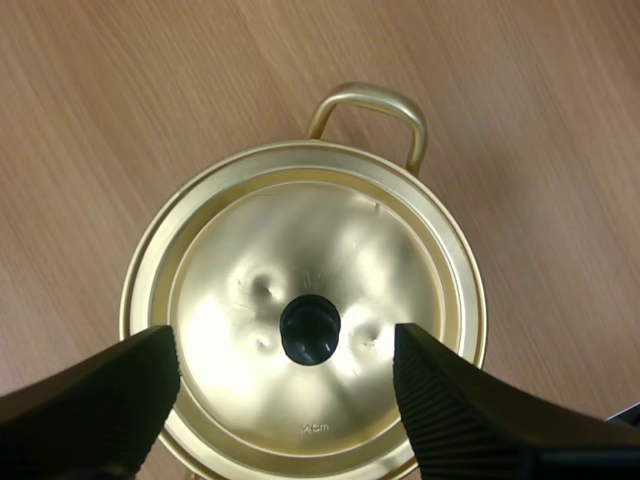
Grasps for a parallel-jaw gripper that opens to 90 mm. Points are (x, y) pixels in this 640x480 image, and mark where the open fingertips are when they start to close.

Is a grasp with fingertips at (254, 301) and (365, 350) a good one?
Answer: Yes

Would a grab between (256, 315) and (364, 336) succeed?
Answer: Yes

